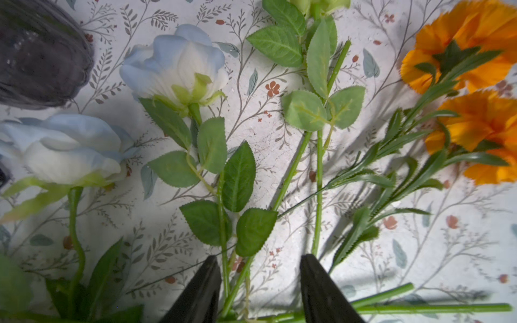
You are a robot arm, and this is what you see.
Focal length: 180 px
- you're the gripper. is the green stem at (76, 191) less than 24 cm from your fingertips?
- Yes
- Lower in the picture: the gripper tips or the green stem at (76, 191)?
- The gripper tips
